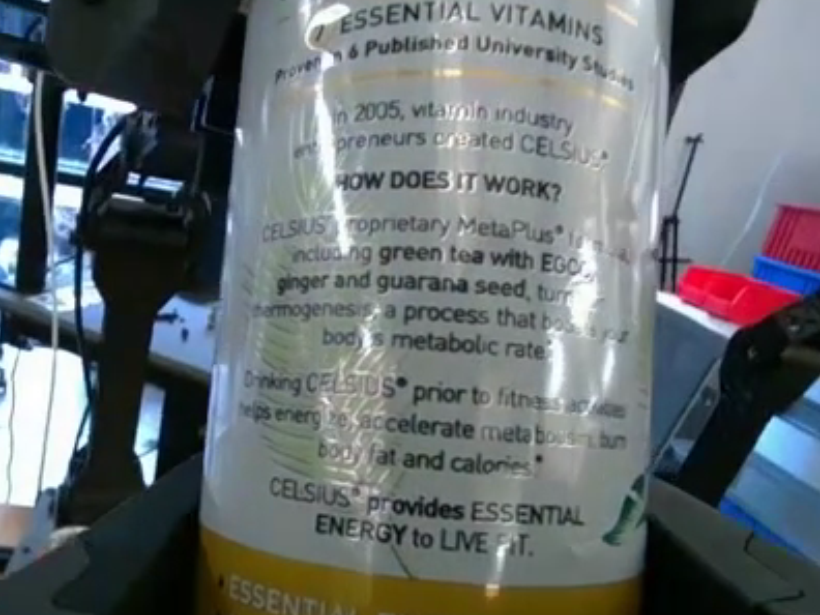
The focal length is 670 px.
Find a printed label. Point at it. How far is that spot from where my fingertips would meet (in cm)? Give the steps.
Where the fingertips would meet: pixel (374, 480), depth ~ 11.0 cm
Printed label: pixel (442, 357), depth ~ 6.6 cm
Forward = object depth - fingertip depth = 6.6 - 11.0 = -4.4 cm
Right of the fingertips ~ 0.3 cm
Down from the fingertips ~ -2.0 cm
Straight-line distance = sqrt(forward**2 + right**2 + down**2) = sqrt((-4.4)**2 + 0.3**2 + (-2.0)**2) = 4.8 cm
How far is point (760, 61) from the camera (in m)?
3.37
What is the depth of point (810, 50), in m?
3.37
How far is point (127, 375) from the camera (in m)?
0.57
